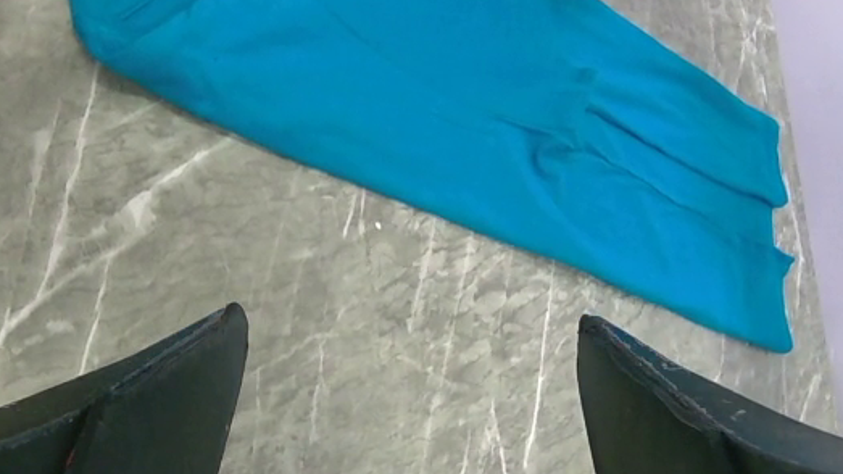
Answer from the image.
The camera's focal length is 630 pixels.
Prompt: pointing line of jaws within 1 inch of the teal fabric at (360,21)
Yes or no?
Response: no

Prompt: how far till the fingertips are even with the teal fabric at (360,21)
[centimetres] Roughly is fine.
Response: 23 centimetres or so.

